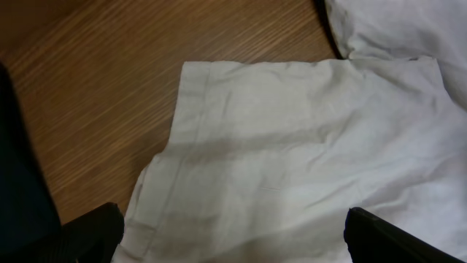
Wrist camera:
Input: What distance is the cloth at pixel (307, 139) from the camera at? A rough figure will do.
Output: 258 millimeters.
Input: teleop check: sideways distance from claw to the cloth at pixel (307, 139)? A rough figure will do.
Output: Right: 80 millimeters.
